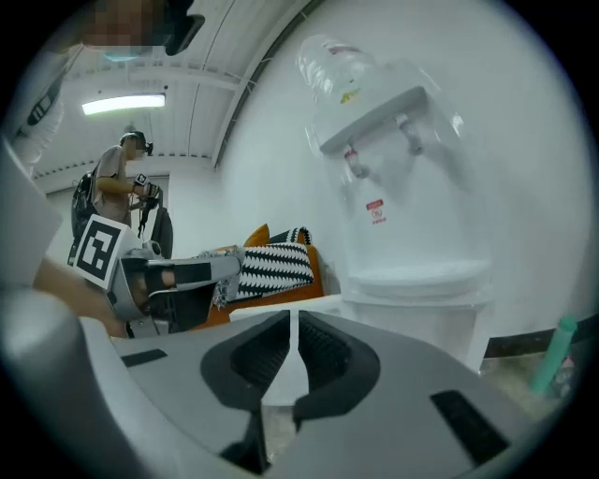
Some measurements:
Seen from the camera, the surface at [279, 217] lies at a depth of 104 cm.
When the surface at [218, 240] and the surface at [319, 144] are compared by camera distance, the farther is the surface at [218, 240].
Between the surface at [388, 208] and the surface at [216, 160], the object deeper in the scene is the surface at [216, 160].
